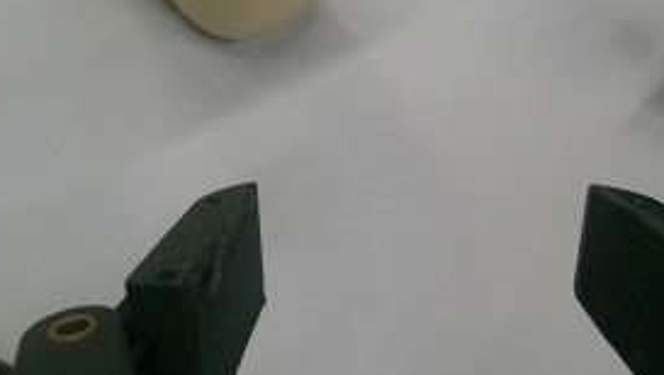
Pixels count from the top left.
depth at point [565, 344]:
22.2 centimetres
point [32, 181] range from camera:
18.5 centimetres
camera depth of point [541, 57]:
32.6 centimetres
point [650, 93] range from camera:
34.9 centimetres
